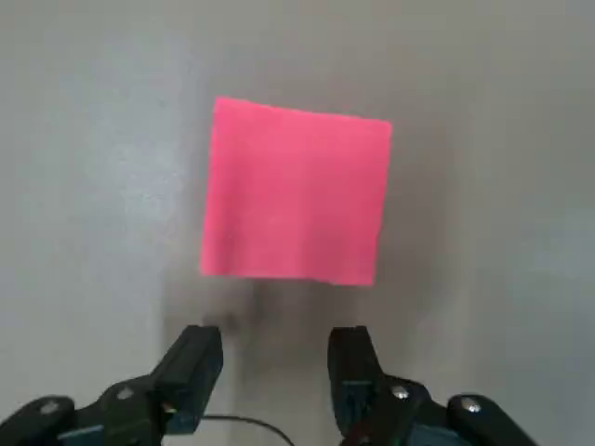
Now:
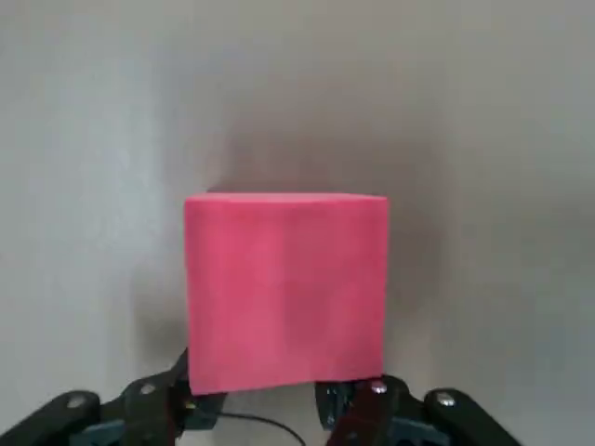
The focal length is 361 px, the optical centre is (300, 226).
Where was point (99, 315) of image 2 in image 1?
[119, 77]
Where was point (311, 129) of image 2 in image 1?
out of view
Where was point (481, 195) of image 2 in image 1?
[493, 42]
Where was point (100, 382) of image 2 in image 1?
[109, 144]
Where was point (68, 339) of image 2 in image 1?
[86, 94]
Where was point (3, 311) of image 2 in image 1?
[30, 52]
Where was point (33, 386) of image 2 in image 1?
[46, 132]
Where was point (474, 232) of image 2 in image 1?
[483, 77]
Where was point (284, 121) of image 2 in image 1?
out of view
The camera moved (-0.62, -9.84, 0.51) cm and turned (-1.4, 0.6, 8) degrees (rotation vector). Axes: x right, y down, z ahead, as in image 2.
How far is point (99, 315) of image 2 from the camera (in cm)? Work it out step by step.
Match in image 1: (119, 77)
Lens distortion: small
Without the rotation = (119, 77) rotated by (1.4, -0.6, -8) degrees = (93, 93)
Shift in y = 93 - 315 = -222 px
Pixels from centre = 93 - 226 = -133 px
Depth = (focal length * move down - pixels from centre * move ahead) / shift = (361 * (-9.84) - (-133) * 0.51) / (-222) = (-3552.24 - (-67.83)) / (-222) = -3484.41 / (-222) = 15.7 cm
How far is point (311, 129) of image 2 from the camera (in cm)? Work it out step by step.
Match in image 1: out of view, so can't triangulate
Estimated depth: about 16.2 cm
